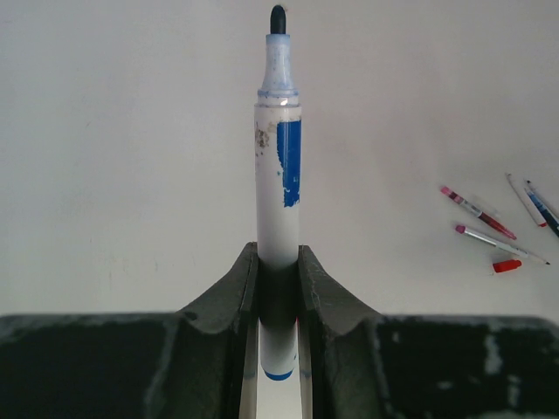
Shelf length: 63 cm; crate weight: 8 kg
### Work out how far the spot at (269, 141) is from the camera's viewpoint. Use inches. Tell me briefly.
Approximately 4.1 inches.

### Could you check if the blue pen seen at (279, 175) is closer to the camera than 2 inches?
No

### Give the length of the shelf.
63 cm

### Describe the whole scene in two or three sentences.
Two dark gripper fingers meet at the bottom of the view around a white marker with a worn blue patch and a dark tip. Behind it is a plain, pale grey surface. On the right, several thin pens or markers lie scattered near a small red cap.

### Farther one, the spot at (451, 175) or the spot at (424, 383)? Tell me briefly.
The spot at (451, 175), I'd say.

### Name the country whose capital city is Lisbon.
Lisbon is the capital of Portugal.

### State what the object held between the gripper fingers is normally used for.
Writing or drawing

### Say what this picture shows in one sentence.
A black gripper holds an uncapped marker upright in front of a pale surface, with a few smaller pens and a red cap off to the right.

